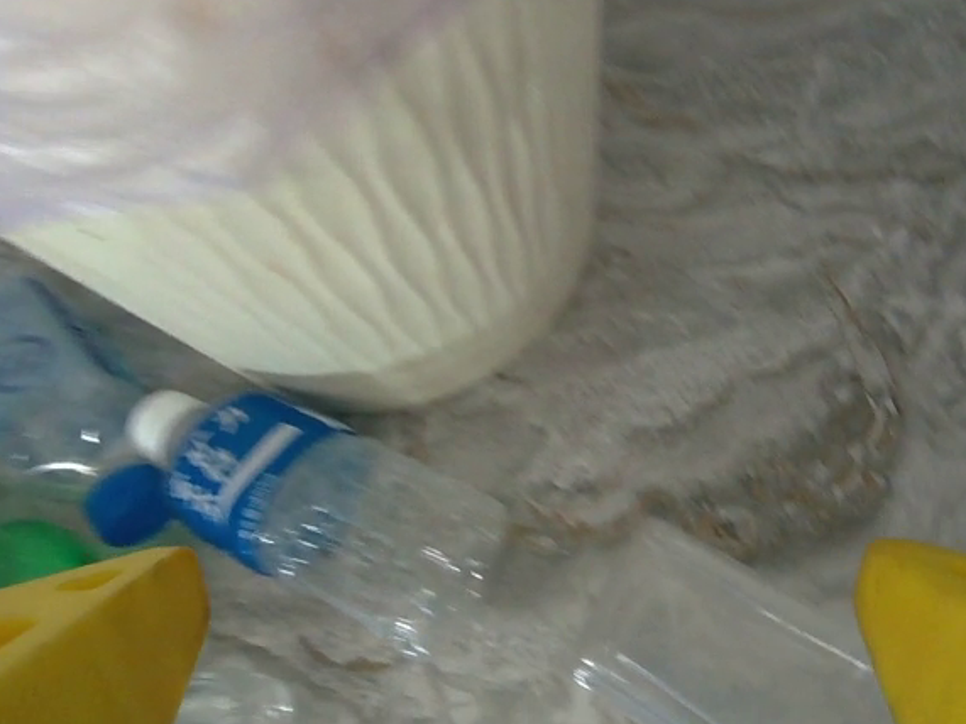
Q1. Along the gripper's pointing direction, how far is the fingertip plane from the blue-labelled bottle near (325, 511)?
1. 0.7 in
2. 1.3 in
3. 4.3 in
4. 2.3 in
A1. 3. 4.3 in

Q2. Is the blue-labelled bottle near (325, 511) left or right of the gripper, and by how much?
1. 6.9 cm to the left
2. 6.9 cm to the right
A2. 1. 6.9 cm to the left

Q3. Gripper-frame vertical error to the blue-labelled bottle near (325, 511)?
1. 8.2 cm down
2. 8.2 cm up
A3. 1. 8.2 cm down

